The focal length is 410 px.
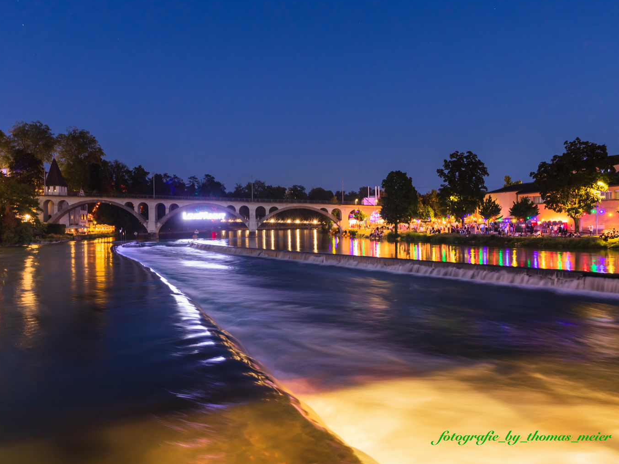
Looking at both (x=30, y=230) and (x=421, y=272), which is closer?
(x=421, y=272)

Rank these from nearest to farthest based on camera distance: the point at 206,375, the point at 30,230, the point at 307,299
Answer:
the point at 206,375
the point at 307,299
the point at 30,230

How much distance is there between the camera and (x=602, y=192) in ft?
155

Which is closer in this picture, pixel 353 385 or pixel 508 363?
pixel 353 385

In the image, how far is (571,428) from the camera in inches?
177

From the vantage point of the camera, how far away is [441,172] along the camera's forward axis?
53.1m

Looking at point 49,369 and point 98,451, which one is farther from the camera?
point 49,369

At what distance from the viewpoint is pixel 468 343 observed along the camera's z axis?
8.29 metres

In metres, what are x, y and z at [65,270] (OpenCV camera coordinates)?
(-12.27, 1.96, 20.34)

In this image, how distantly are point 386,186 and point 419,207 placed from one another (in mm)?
9308

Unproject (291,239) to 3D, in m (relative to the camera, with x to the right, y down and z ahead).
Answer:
(-3.45, 1.45, 75.60)

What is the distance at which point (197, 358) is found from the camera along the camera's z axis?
6372 millimetres

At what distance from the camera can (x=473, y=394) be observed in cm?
545

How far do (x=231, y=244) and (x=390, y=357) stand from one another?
4901cm

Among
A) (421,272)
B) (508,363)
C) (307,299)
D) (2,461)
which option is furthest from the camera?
(421,272)

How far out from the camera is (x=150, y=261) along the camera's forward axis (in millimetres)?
29111

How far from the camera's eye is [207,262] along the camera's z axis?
2860 cm

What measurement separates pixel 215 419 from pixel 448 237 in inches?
1848

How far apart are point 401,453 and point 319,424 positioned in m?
0.90

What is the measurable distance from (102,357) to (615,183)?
59404mm

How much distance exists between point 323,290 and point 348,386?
10111mm

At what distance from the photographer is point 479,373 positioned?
6305 millimetres

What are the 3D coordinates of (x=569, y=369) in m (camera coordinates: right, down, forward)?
(4.07, 2.17, 6.68)
